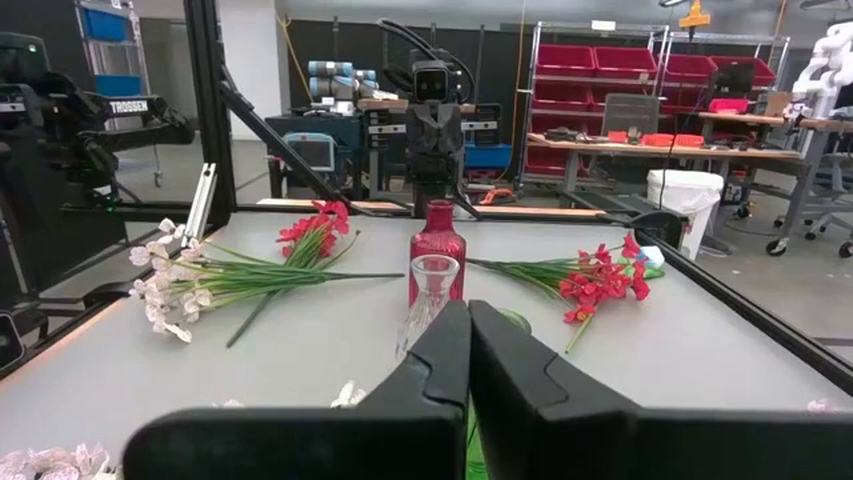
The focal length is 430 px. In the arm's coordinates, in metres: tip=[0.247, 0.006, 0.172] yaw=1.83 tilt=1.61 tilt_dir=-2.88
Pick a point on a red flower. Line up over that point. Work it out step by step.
Red flower: pixel (581, 314)
Where the gripper would land: below the picture
Error right in the picture ≈ 0.157 m
Error up in the picture ≈ 0.329 m
Picture right, in the arm's axes = (cos(yaw), sin(yaw)) = (cos(1.83), sin(1.83)) = (-0.256, 0.967)
Picture up, in the arm's axes = (-sin(yaw), cos(yaw)) = (-0.967, -0.256)
Move = error right × picture right + error up × picture up = 0.157 × (-0.256, 0.967) + 0.329 × (-0.967, -0.256) = (-0.358, 0.068) m
Goal = tip + move = (0.247, 0.006) + (-0.358, 0.068) = (-0.111, 0.074) m
Distance to move = √((-0.358)² + 0.068²) = 0.364 m
Lined up before the move (within 0.02 m)? 0.364 ≥ 0.02, so no
